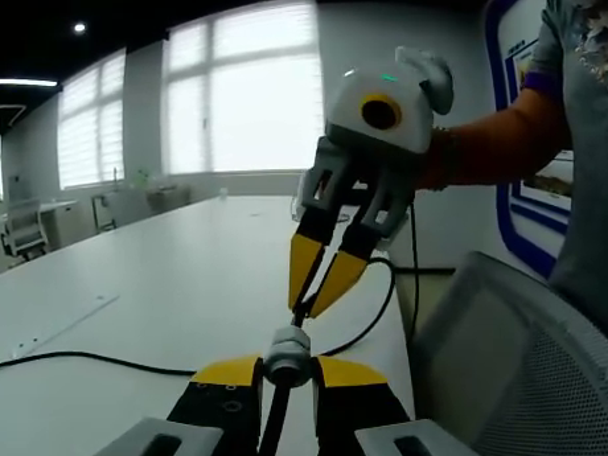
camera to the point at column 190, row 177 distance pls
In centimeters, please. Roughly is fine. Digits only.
270
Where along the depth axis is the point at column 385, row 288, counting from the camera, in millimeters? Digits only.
570
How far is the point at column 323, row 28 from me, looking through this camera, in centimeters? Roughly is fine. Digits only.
208
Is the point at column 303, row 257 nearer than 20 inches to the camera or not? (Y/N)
Y
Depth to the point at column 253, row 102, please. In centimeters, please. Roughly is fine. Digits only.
242
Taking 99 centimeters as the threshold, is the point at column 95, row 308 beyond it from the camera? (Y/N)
N
